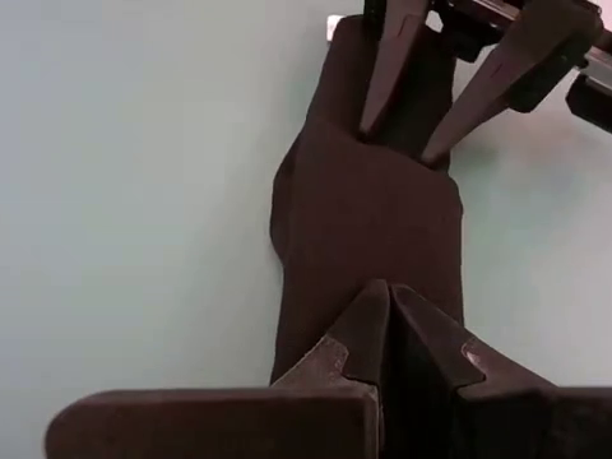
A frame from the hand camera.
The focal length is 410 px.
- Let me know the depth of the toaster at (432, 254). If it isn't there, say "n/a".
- n/a
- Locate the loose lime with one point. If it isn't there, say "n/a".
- n/a
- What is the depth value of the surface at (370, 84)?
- Roughly 15.4 centimetres
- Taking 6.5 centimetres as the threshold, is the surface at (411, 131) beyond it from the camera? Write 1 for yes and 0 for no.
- 1
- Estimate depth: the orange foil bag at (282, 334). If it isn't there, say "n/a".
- n/a
